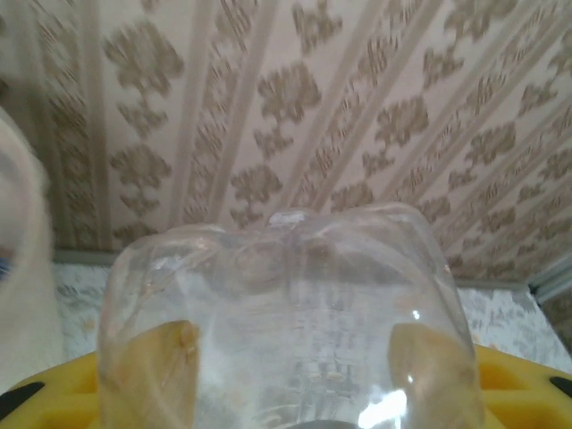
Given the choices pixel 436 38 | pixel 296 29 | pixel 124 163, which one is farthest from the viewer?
pixel 124 163

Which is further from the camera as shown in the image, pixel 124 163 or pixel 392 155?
pixel 392 155

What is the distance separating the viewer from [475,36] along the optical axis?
33.8 cm

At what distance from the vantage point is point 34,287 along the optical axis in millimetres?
176

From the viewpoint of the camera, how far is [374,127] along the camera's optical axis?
0.408m

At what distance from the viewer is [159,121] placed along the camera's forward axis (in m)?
0.368

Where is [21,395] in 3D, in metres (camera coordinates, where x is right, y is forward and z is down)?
(-0.047, 0.061, 0.032)

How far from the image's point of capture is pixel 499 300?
70.1 cm

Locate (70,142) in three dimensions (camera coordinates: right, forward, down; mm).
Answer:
(-237, 373, -78)

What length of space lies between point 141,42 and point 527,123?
0.450m

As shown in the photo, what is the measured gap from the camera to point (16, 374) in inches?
7.70

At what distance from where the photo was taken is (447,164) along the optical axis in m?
0.471

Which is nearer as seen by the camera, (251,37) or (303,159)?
(251,37)

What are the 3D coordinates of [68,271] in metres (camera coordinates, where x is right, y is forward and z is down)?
(-0.296, 0.462, 0.075)

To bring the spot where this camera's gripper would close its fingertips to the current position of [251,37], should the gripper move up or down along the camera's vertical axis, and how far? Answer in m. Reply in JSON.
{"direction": "up", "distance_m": 0.195}

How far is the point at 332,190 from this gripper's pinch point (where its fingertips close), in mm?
398

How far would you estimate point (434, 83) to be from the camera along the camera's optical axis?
1.222 feet

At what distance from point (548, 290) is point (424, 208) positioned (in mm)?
472

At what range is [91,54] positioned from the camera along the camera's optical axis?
30.8 centimetres

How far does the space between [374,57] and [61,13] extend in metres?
0.277

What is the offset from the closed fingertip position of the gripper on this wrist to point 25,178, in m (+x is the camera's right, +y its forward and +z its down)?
(-0.151, 0.102, -0.055)

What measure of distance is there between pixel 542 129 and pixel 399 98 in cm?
21.3

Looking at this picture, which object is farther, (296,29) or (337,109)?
(337,109)

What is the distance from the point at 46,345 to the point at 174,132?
0.233 metres

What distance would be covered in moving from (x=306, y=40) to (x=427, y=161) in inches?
9.33

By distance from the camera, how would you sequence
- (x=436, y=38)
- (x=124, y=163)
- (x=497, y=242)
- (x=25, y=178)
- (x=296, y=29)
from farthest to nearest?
(x=497, y=242), (x=124, y=163), (x=436, y=38), (x=296, y=29), (x=25, y=178)

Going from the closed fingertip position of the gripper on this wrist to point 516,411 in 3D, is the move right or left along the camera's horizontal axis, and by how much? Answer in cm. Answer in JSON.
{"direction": "right", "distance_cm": 3.6}
